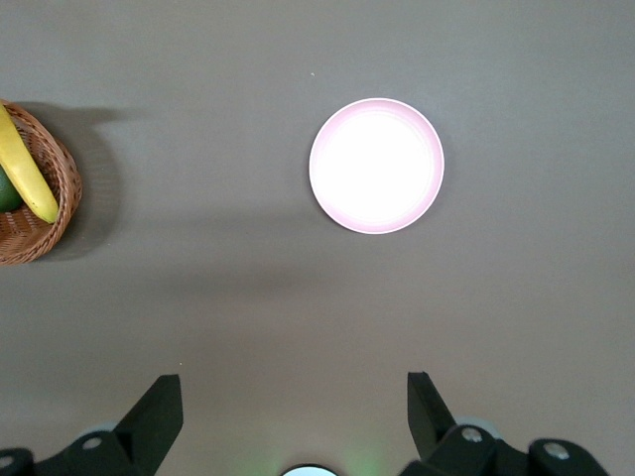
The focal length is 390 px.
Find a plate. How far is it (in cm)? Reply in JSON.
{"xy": [375, 163], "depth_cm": 57.4}
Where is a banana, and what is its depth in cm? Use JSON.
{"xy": [16, 161], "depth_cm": 53.6}
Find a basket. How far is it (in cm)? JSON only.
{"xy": [27, 237], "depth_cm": 60.8}
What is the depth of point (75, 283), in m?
0.649
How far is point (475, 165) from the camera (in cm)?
57.6
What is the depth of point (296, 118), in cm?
57.4
